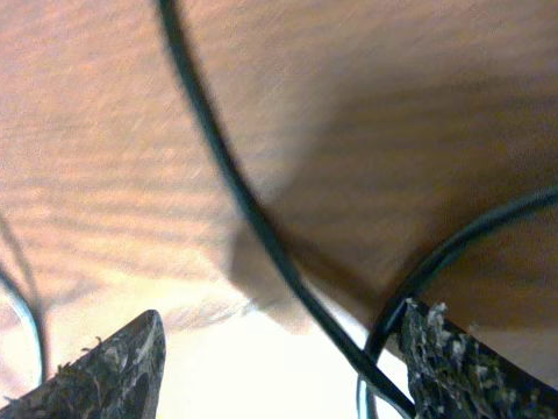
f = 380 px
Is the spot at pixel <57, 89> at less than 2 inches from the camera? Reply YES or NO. NO.
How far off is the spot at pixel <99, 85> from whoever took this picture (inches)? 4.9 inches.
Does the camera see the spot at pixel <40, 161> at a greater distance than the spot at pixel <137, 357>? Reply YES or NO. YES.
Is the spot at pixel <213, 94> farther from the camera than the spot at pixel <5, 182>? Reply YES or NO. NO.
